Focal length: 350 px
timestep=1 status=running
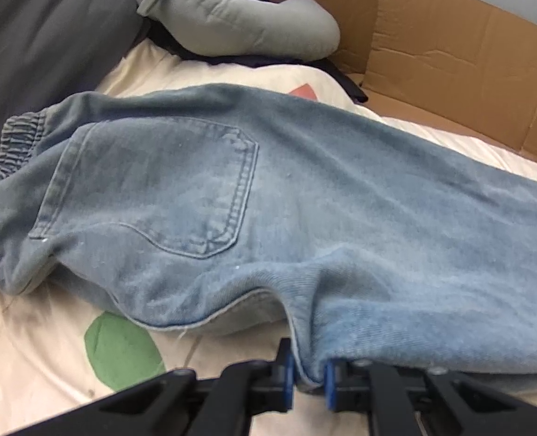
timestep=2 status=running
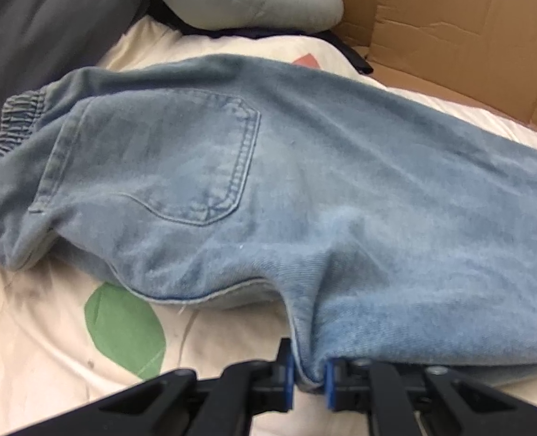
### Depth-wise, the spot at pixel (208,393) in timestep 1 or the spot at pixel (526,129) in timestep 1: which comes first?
The spot at pixel (208,393) in timestep 1 is closer.

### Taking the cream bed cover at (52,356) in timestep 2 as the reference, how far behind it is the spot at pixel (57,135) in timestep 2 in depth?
Depth difference is 4.4 cm.

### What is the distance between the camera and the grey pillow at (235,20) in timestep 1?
The grey pillow at (235,20) in timestep 1 sits about 38.3 cm away.

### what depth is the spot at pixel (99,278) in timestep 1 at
18.7 cm, roughly.

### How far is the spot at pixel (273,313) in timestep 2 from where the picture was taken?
Close to 19.7 cm.

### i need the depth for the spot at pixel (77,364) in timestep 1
Close to 18.6 cm.

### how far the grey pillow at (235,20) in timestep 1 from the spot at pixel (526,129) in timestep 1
About 49.2 cm.

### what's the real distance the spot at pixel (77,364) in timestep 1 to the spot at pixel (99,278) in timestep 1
Looks like 6.4 cm.

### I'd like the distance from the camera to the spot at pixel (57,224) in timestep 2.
Depth: 19.9 cm.

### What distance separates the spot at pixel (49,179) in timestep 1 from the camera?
Close to 22.8 cm.

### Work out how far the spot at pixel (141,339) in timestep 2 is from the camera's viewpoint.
It's about 19.0 cm away.

